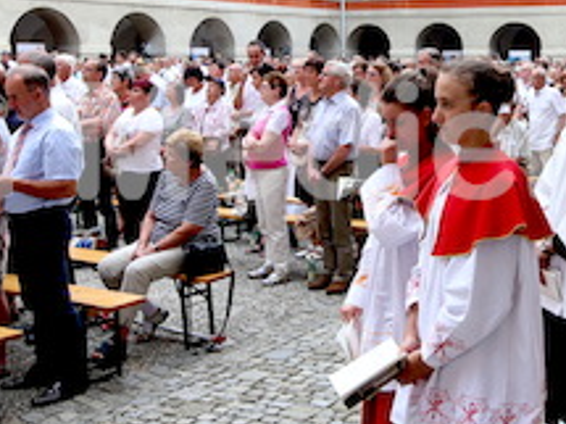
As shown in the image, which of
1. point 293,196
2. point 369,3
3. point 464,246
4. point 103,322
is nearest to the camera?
point 464,246

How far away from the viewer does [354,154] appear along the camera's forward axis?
9038mm

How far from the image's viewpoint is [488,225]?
3277mm

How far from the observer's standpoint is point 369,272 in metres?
4.41

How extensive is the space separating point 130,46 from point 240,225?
21430 mm

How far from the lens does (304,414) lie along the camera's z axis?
6.19 metres

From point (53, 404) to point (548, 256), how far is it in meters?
3.54

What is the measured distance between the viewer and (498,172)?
132 inches

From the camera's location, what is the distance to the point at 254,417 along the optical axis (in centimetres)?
619

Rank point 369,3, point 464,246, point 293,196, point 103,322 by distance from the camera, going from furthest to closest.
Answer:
point 369,3 → point 293,196 → point 103,322 → point 464,246

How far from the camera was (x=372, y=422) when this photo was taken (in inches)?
170

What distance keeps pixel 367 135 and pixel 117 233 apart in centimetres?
373

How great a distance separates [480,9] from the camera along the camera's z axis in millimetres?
36435

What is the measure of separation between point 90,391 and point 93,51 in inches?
932

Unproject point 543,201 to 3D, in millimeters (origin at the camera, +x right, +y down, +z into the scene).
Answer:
(1403, -53, 5035)

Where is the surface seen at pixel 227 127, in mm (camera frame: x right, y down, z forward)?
(-663, -1069, 12282)

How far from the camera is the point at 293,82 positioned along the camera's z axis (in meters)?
12.1

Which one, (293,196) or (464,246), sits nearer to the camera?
(464,246)

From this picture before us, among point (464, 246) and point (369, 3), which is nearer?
point (464, 246)

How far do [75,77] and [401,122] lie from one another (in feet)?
37.0

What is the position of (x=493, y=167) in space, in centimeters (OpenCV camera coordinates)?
(76, -16, 338)

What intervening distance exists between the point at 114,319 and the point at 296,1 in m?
31.9
